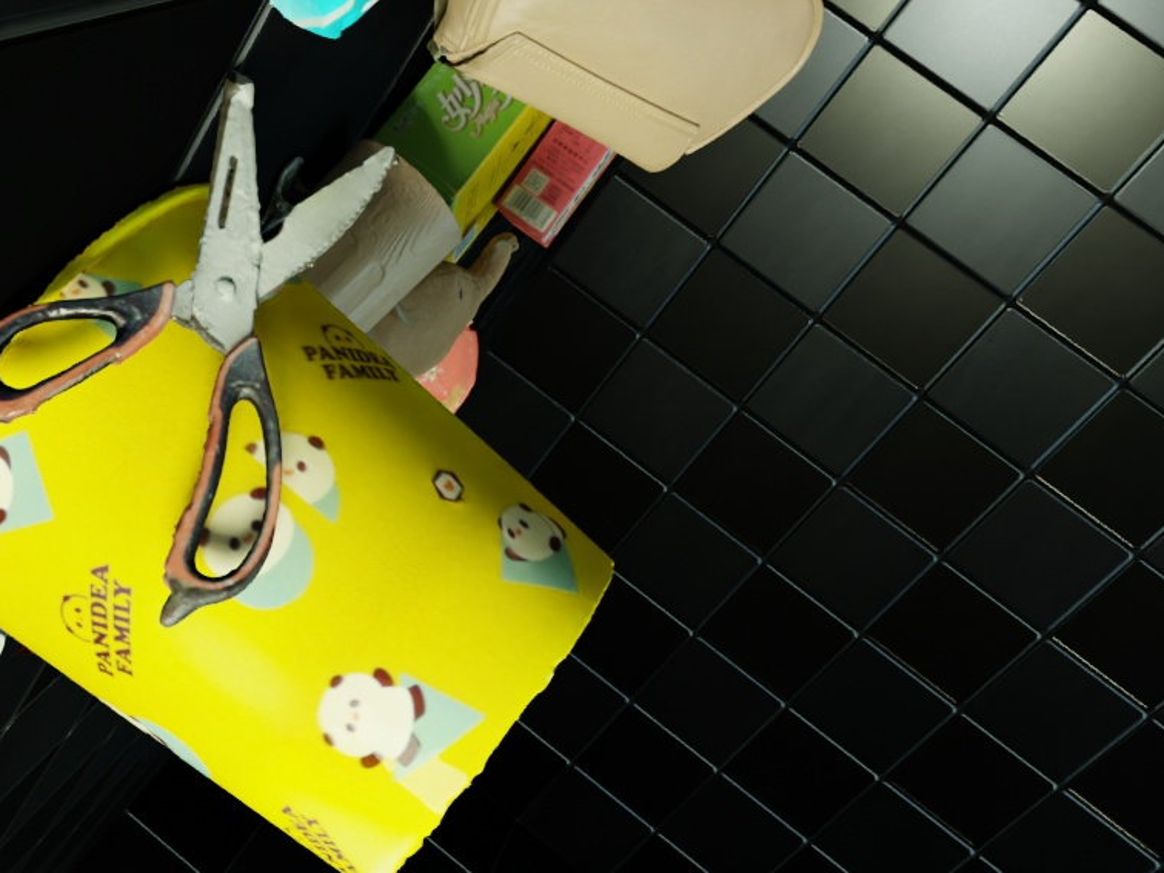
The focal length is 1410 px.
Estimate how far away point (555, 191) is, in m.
1.00
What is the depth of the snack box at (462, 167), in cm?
97.0
